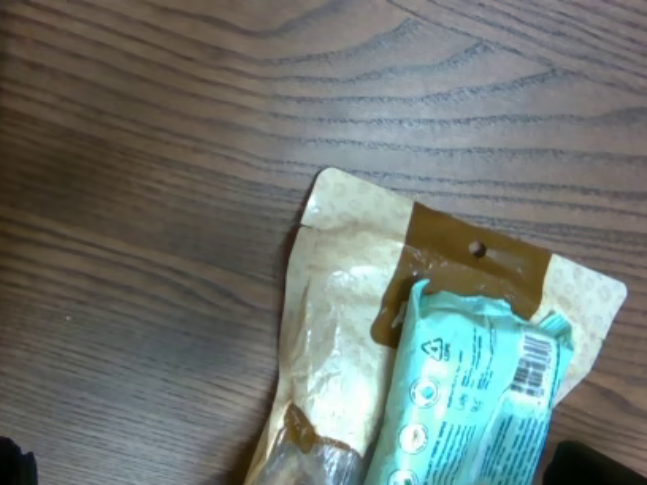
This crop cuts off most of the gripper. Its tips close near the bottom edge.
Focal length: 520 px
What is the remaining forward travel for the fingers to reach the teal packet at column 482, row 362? 3.8 inches.
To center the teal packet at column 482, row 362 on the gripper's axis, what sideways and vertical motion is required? Right 3.3 inches, down 1.7 inches.
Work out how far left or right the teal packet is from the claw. Right 3.3 inches.
